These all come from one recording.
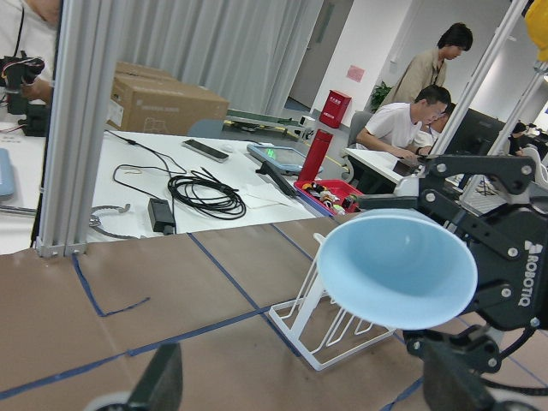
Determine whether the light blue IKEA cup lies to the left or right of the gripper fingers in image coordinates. right
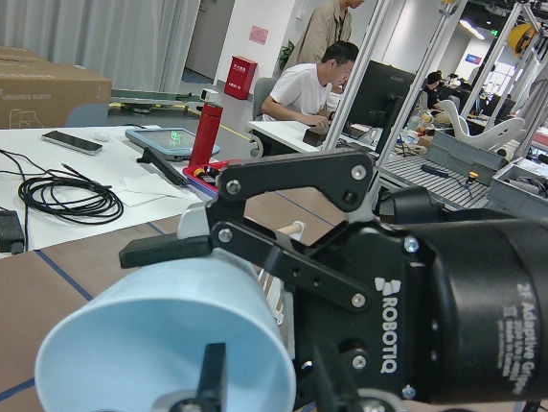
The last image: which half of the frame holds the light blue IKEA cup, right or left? left
